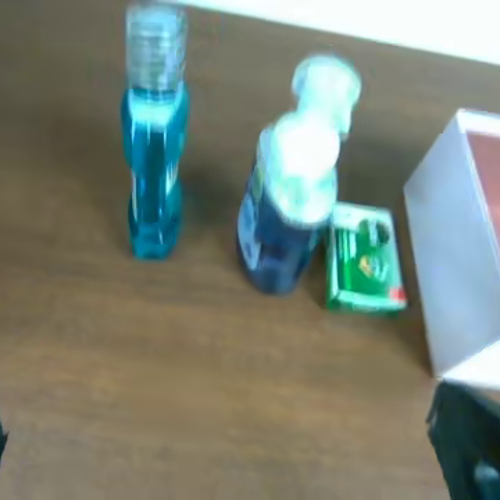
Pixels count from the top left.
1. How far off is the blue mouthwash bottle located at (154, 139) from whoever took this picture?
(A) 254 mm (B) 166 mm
A
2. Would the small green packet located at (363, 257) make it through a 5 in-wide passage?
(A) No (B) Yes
B
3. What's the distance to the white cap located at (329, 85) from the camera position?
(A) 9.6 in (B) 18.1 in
A
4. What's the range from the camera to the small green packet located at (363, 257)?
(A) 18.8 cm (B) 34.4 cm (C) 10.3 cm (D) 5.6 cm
B
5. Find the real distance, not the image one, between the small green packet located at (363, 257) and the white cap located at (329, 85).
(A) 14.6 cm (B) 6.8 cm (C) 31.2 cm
A
